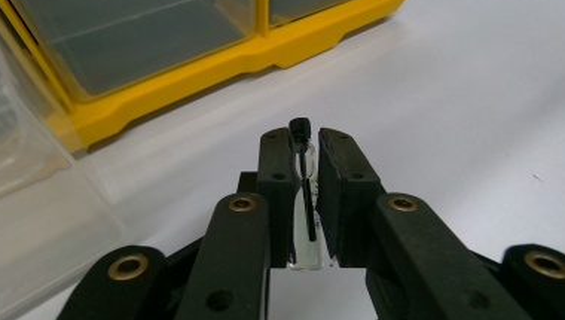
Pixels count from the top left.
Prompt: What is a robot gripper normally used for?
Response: It is normally used for grasping, holding and moving objects.

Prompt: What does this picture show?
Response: A black gripper holds a small clear glass or plastic item with a black top over a pale surface, with a yellow-framed container and a clear plastic container nearby.

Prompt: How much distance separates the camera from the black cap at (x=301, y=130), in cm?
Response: 9.9 centimeters

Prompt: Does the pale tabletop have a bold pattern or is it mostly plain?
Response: The tabletop is mostly plain, with only a few faint marks.

